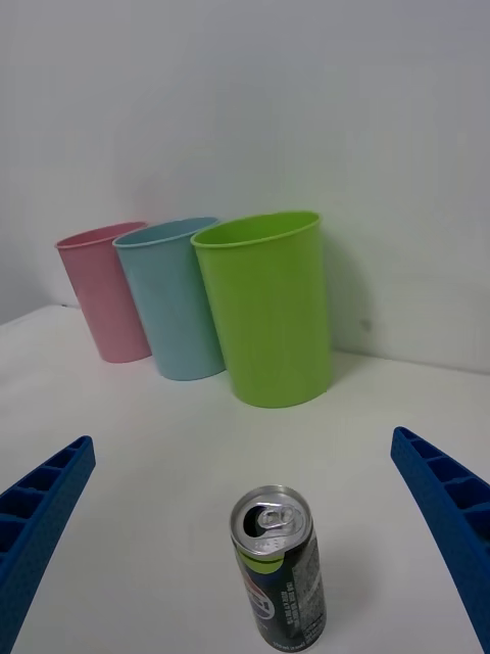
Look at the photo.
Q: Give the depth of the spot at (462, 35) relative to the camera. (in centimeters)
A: 38.4 cm
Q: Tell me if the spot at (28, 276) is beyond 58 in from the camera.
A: nope
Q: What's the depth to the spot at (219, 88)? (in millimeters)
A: 551 mm
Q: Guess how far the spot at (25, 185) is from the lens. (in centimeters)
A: 95.2 cm
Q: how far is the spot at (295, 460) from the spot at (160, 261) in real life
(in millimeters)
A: 308 mm
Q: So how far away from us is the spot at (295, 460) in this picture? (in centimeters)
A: 43.3 cm
